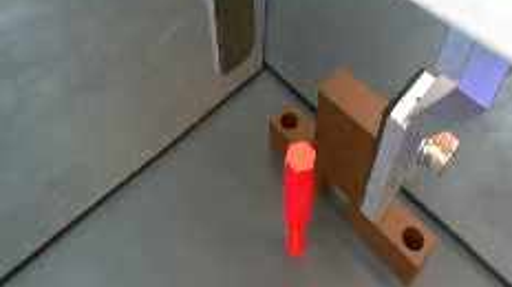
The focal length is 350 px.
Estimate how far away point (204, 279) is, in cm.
31.4
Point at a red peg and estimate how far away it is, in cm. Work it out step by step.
Pixel: (299, 202)
Edge pixels: (284, 197), (312, 199)
Size in the image = sqrt((312 - 284)**2 + (199 - 197)**2) = 28 px
True size ~ 2.2 cm
Depth = focal length * true size / size in the image = 350 * 2.2 / 28 = 27.5 cm
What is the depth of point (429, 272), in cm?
31.7
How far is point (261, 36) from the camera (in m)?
0.434
